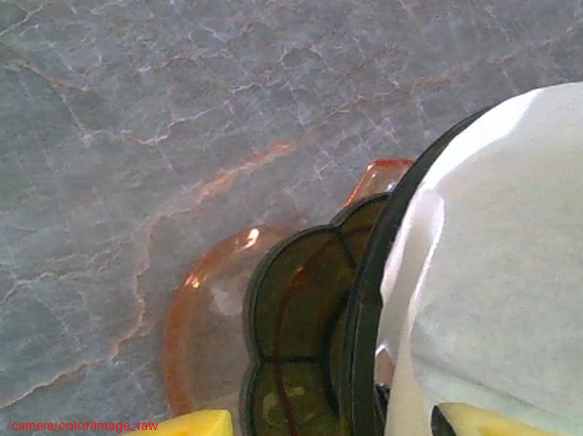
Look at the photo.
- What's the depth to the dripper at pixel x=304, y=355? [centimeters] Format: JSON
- {"result_cm": 15.4}
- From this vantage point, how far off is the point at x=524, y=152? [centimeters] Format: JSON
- {"result_cm": 10.3}
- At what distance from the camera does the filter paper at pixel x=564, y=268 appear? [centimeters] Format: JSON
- {"result_cm": 11.7}
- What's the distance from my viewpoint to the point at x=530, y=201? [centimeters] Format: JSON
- {"result_cm": 11.1}
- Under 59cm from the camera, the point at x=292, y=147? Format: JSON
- {"result": true}
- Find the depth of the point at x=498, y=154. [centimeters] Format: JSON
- {"result_cm": 10.0}
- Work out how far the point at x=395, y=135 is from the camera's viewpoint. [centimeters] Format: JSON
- {"result_cm": 29.6}
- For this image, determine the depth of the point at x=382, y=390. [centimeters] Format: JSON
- {"result_cm": 8.4}
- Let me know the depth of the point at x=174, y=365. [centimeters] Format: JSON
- {"result_cm": 22.9}
